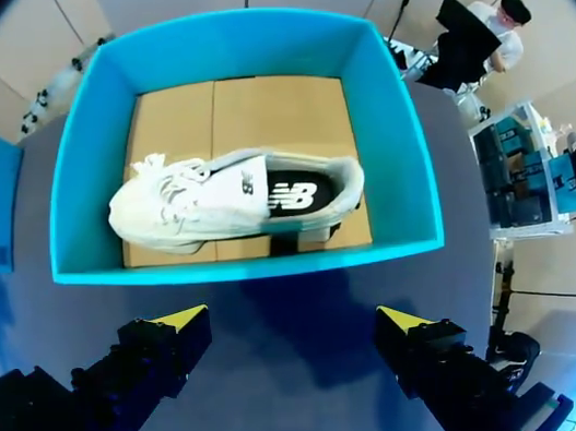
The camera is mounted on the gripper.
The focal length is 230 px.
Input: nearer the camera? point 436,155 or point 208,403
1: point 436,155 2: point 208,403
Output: 2
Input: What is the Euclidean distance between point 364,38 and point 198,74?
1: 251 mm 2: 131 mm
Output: 1
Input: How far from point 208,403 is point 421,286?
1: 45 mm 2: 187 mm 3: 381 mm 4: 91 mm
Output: 3
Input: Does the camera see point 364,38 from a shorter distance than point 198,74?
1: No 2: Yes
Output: 2
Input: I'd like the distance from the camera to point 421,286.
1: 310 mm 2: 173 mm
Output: 1
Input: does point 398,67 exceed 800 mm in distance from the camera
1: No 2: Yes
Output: 2
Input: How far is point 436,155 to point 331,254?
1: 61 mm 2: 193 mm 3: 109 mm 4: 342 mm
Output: 4
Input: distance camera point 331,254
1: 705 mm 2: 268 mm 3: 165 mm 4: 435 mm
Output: 3
